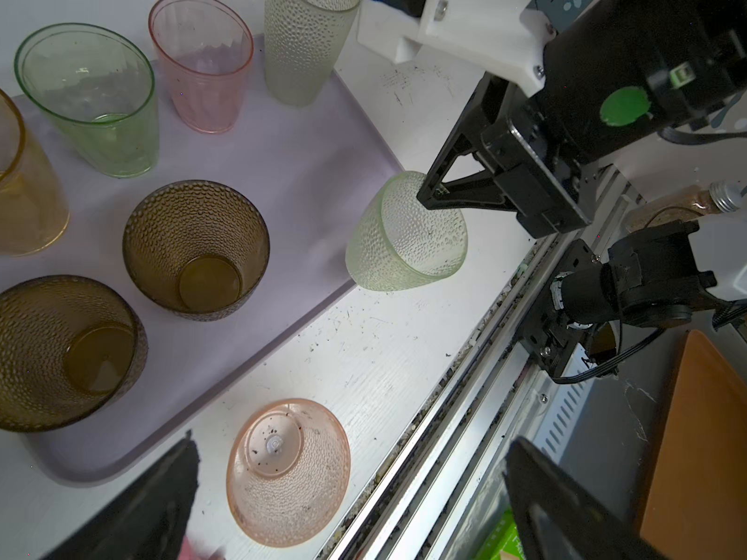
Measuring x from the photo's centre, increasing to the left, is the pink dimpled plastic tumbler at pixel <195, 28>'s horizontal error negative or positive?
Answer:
Positive
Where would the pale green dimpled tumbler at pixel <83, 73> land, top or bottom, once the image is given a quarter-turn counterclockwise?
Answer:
Bottom
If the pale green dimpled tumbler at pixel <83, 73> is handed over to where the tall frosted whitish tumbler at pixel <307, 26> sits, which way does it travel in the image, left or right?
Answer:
Right
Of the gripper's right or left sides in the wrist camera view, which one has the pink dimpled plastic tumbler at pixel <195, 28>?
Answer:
Left
